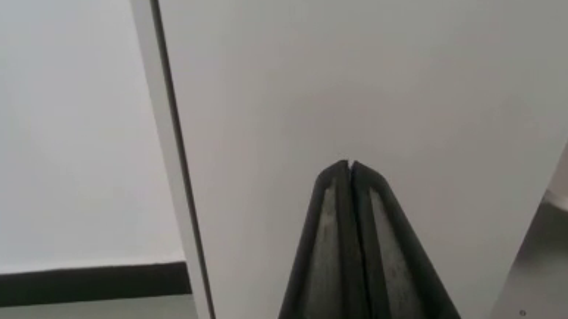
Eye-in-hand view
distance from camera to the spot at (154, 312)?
approx. 792 millimeters
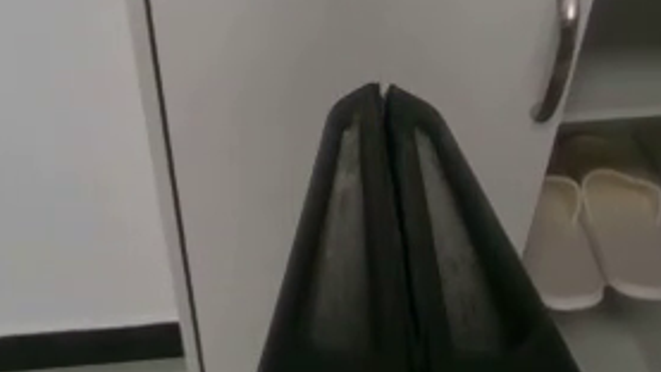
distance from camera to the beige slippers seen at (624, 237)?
approx. 821 millimeters
